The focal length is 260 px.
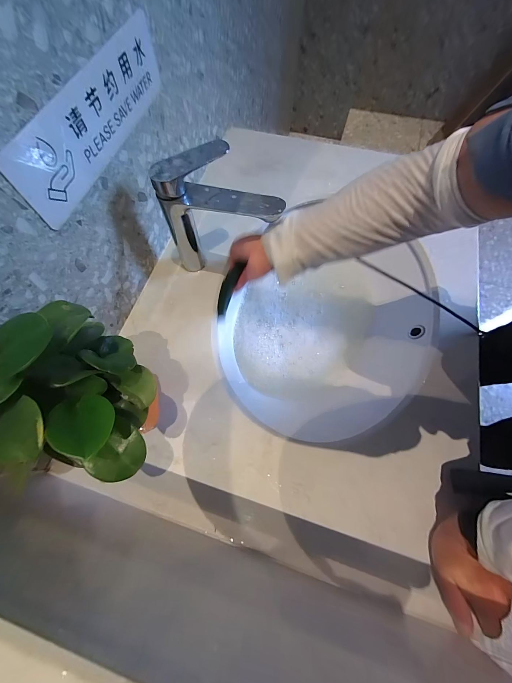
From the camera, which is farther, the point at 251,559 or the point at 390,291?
the point at 390,291

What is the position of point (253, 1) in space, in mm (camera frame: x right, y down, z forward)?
(-11, -789, 633)

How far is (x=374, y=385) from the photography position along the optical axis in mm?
486

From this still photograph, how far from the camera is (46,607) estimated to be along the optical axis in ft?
0.464

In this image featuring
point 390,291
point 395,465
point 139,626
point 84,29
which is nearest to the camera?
point 139,626

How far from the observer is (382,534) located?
1.138 ft

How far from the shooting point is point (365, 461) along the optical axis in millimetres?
380

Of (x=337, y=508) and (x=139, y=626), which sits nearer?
(x=139, y=626)

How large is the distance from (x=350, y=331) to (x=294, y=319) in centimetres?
12.0

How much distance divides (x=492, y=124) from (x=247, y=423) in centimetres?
40.0

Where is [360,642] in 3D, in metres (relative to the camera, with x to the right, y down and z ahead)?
(0.124, 0.364, 0.311)

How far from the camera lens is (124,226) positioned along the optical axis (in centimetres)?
39.8

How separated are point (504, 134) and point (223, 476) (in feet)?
1.475

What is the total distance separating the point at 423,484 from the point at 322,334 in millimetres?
304

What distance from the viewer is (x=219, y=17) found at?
1.680 feet

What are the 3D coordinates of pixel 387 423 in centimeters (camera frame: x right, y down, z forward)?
(19.8, 12.6, 40.5)

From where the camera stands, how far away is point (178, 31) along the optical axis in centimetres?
40.7

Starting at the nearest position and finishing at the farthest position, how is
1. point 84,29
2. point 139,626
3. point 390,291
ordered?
point 139,626 < point 84,29 < point 390,291

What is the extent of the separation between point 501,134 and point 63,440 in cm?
39.3

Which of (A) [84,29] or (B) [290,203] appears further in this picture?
(B) [290,203]

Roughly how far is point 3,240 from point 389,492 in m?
0.538

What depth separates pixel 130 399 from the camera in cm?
25.8

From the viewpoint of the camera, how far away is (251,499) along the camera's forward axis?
0.358 metres
